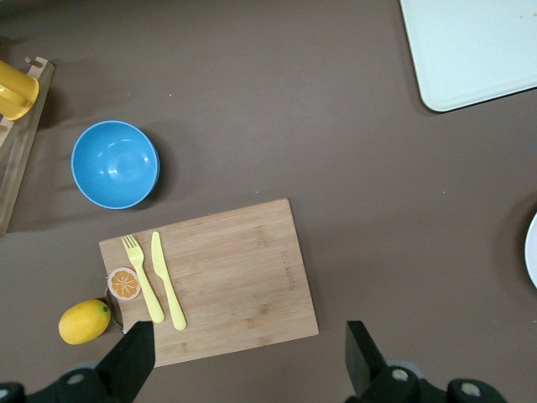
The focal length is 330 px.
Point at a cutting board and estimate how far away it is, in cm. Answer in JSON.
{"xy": [237, 273], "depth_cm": 54.3}
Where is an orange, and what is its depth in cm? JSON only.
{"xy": [123, 283], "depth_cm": 54.9}
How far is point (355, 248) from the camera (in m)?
0.546
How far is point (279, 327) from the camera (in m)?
0.549
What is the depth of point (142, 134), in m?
0.489
